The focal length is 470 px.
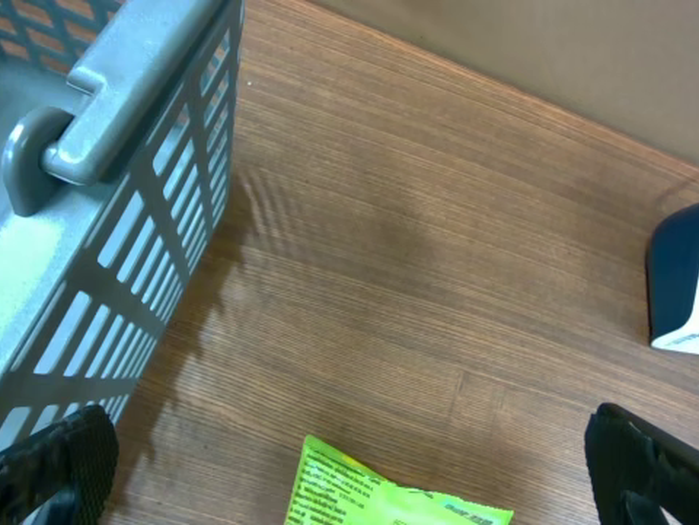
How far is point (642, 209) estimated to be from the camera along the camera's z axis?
449 mm

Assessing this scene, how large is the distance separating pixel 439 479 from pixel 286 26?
1.363 ft

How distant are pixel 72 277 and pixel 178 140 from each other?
0.06m

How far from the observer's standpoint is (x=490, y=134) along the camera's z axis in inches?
17.58

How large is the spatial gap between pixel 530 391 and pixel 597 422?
12.38 inches

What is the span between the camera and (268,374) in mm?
353

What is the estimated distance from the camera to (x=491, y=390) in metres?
0.38

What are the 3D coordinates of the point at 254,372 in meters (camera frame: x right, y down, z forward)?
(-0.071, 0.082, 0.352)

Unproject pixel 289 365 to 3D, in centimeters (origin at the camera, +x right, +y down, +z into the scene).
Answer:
(-4.6, 7.7, 35.7)

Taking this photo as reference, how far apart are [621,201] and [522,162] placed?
0.10 metres

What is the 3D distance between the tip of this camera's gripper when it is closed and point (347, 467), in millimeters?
242

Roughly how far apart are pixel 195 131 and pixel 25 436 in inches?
4.76

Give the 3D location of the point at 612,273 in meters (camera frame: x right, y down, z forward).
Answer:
(0.238, 0.010, 0.424)

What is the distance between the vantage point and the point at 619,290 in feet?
1.38

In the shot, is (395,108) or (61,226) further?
(395,108)

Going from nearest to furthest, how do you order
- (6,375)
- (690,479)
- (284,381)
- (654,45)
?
(690,479) → (6,375) → (284,381) → (654,45)

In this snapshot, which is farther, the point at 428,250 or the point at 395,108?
the point at 395,108

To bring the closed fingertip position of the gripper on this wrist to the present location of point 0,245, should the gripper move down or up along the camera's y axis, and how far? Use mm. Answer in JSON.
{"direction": "up", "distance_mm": 38}

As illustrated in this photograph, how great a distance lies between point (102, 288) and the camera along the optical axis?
0.528 ft

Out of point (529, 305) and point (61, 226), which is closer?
point (61, 226)

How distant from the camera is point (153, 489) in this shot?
320 mm

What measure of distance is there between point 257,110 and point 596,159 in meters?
0.33

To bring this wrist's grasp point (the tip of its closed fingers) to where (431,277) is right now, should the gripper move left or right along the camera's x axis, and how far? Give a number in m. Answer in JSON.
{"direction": "right", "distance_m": 0.069}

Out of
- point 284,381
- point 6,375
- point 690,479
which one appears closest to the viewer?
point 690,479

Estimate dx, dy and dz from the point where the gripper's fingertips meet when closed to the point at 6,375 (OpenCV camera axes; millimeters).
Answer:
(-85, -6, 22)

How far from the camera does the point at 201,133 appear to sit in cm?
19.6

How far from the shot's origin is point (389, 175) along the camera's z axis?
0.42 metres
